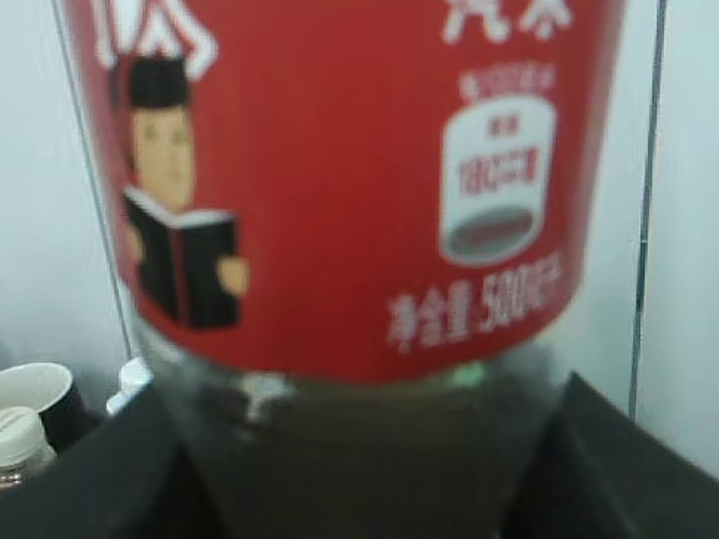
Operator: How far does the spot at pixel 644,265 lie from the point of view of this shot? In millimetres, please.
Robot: roughly 431 millimetres
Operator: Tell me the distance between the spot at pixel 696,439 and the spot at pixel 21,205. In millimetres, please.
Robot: roughly 530 millimetres
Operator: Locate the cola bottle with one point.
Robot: 340,114
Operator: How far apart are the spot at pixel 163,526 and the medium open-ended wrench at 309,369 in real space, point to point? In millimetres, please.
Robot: I can't find the medium open-ended wrench in this picture.
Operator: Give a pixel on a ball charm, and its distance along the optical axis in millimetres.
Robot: I can't answer that: there isn't a ball charm in the photo.
